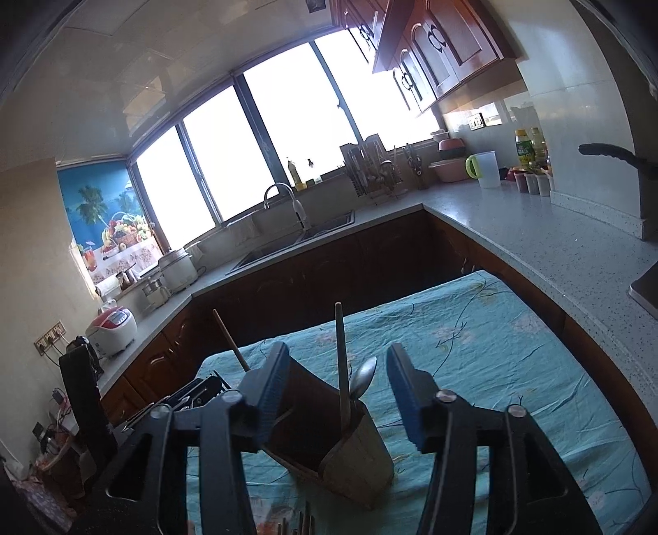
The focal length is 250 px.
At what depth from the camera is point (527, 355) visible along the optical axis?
278 millimetres

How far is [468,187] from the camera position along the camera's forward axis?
3.521ft

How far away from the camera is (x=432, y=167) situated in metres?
1.34

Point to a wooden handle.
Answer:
(341, 362)

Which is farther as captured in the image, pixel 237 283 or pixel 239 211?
pixel 239 211

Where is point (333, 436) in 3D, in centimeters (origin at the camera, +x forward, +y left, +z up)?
(21.4, 0.1, -14.9)

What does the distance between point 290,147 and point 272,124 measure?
0.25 m

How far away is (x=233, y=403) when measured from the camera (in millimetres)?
75

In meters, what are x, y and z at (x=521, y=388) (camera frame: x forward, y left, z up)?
(0.242, -0.243, -0.138)

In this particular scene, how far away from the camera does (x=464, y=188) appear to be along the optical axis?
107.7 cm

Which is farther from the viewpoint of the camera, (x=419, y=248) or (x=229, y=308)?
(x=229, y=308)

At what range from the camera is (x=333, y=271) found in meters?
1.29

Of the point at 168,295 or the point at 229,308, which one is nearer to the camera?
the point at 229,308

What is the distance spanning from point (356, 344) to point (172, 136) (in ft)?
7.83

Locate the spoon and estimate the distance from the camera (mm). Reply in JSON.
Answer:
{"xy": [364, 377], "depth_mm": 164}

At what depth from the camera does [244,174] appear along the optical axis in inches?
71.47

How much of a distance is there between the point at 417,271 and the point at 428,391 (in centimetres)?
123.1

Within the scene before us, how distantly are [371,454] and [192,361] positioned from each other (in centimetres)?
138.8

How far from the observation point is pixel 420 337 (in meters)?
0.42

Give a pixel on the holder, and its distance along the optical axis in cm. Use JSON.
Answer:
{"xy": [354, 461], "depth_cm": 16.8}
